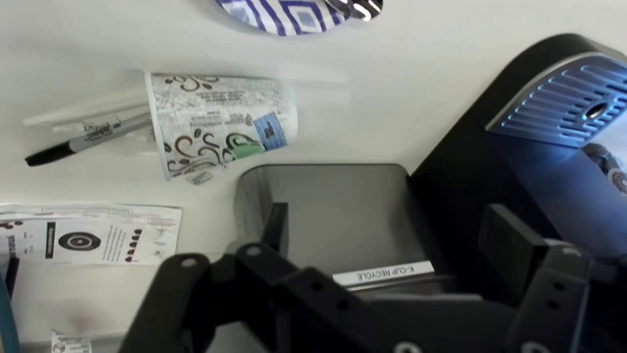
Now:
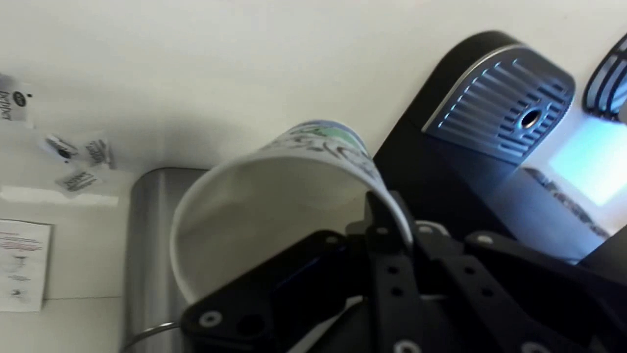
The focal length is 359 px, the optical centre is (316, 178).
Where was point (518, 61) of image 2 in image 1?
[587, 67]
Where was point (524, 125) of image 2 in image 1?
[588, 116]
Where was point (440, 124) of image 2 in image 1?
[502, 123]
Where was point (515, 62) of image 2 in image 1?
[584, 68]
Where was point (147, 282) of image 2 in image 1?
hidden
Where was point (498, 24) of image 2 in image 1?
[572, 24]
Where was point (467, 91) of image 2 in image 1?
[531, 96]
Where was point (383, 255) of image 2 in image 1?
on the gripper
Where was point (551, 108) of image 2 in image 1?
[619, 99]
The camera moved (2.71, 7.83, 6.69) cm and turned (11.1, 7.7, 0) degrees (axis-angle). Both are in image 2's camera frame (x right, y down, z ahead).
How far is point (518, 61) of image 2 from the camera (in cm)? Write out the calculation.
Match in image 1: (587, 67)
Lens distortion: small
Corrected for the turn = (587, 67) rotated by (-11.1, -7.7, 0) degrees = (510, 146)
Parallax in y = 146 − 61 = 85 px
Pixels from centre = 146 − 178 = -32 px
Depth = (focal length × move down − pixels from centre × move ahead) / parallax = (359 × 7.83 − (-32) × 6.69) / 85 = (2810.97 − (-214.08)) / 85 = 3025.05 / 85 = 35.6 cm
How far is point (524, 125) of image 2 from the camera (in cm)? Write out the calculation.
Match in image 1: (588, 116)
Lens distortion: small
Corrected for the turn = (588, 116) rotated by (-11.1, -7.7, 0) degrees = (516, 188)
Parallax in y = 188 − 125 = 63 px
Pixels from centre = 188 − 178 = 10 px
Depth = (focal length × move down − pixels from centre × move ahead) / parallax = (359 × 7.83 − 10 × 6.69) / 63 = (2810.97 − 66.9) / 63 = 2744.07 / 63 = 43.6 cm
